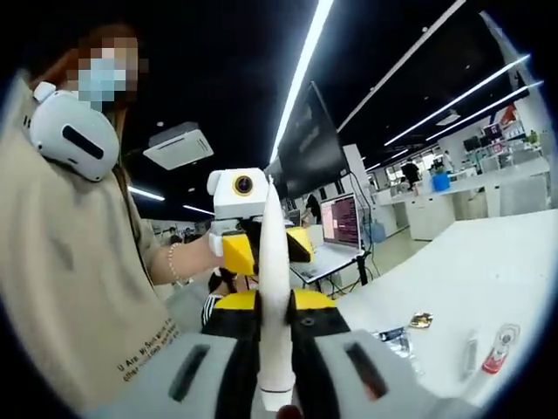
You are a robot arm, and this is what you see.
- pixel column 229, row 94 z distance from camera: 7 ft
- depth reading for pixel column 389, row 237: 11 ft
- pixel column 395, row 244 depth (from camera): 9 ft
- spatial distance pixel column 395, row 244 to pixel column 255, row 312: 11 ft
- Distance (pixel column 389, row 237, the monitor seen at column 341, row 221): 11 ft
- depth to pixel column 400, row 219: 11 ft
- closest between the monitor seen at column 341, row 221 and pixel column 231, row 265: Pixel column 231, row 265
